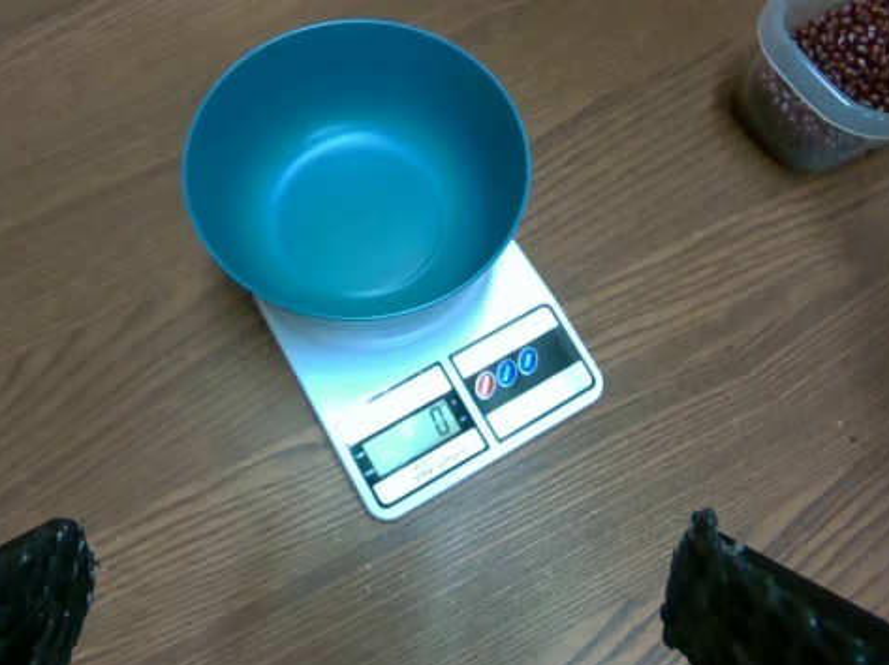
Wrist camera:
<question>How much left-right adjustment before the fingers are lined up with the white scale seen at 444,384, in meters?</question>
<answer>0.031 to the right</answer>
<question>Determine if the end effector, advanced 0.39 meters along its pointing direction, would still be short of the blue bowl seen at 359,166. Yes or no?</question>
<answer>no</answer>
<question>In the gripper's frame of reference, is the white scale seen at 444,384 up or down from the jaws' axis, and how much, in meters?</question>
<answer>0.101 down</answer>
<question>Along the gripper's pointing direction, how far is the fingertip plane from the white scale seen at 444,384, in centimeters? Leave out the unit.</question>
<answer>22.5</answer>
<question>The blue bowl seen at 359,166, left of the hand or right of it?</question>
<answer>left</answer>
